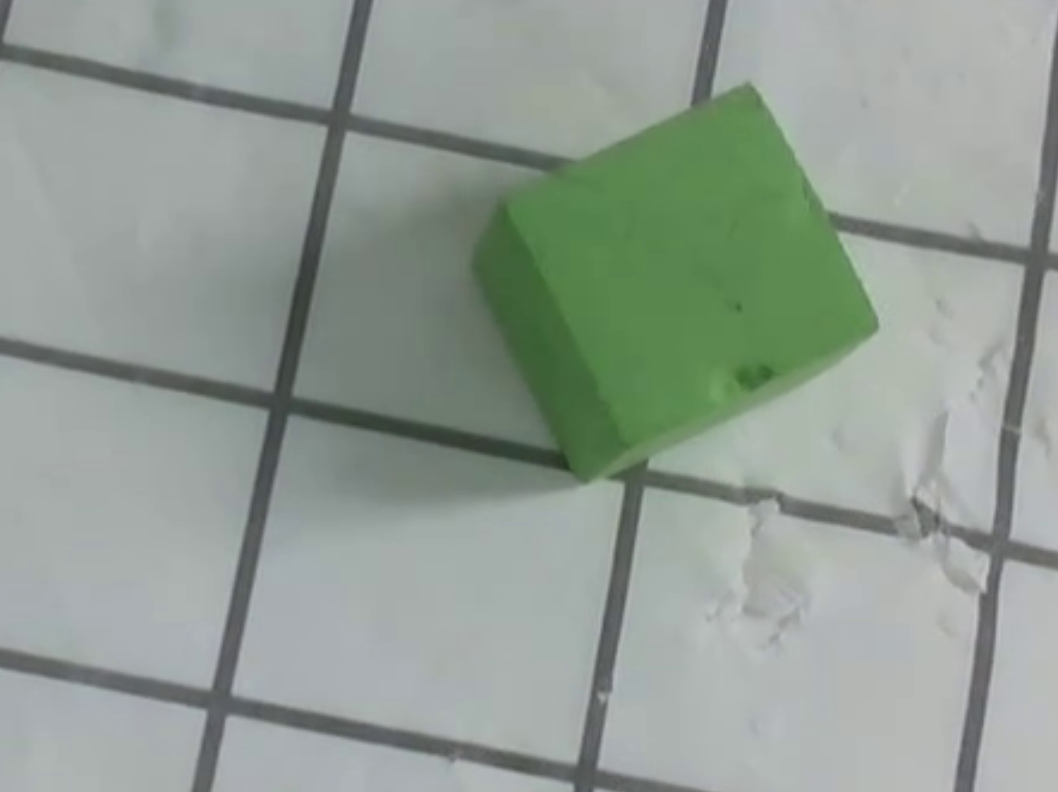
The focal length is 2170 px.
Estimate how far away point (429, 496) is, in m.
0.28
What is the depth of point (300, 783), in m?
0.28
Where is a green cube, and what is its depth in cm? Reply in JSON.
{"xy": [661, 262], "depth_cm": 25.5}
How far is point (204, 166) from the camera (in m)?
0.29
